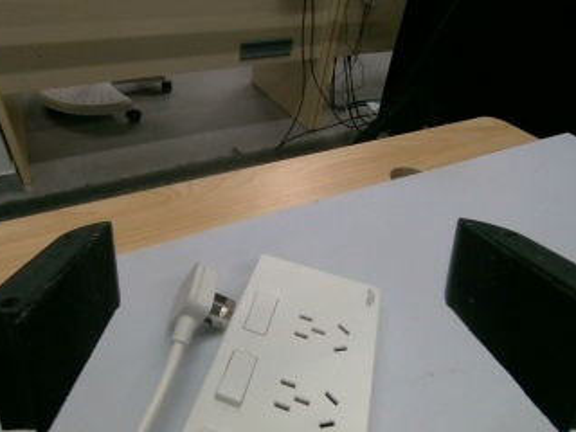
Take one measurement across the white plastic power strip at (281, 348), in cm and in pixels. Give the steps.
True size ≈ 8.7 cm
Endpoints: (221, 343), (374, 358)
Size in the image = sqrt((374 - 221)^2 + (358 - 343)^2) = 154 px
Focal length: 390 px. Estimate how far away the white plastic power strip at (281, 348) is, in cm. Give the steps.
Distance = focal length * true size / size in the image = 390 * 8.7 / 154 = 22.0 cm
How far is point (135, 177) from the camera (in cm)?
140.5
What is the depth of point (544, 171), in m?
0.43
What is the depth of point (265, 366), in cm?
21.2
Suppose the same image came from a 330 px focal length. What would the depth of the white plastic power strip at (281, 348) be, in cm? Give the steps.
Distance = focal length * true size / size in the image = 330 * 8.7 / 154 = 18.6 cm
